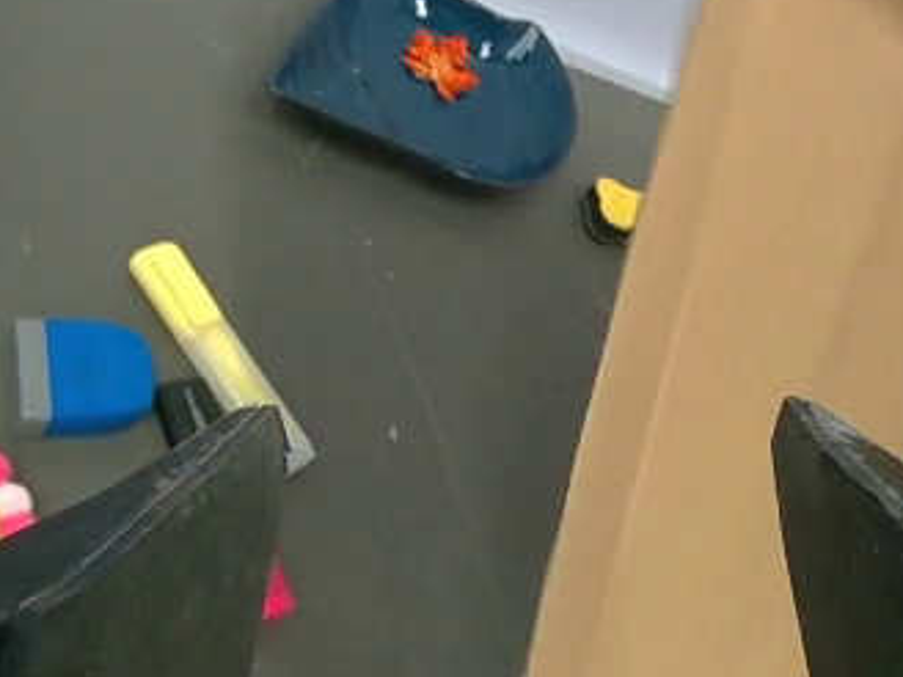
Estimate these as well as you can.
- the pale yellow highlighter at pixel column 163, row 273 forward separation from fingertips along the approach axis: 22.2 centimeters
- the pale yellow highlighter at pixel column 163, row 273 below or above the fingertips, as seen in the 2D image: Above
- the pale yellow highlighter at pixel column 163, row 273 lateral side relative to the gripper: Left
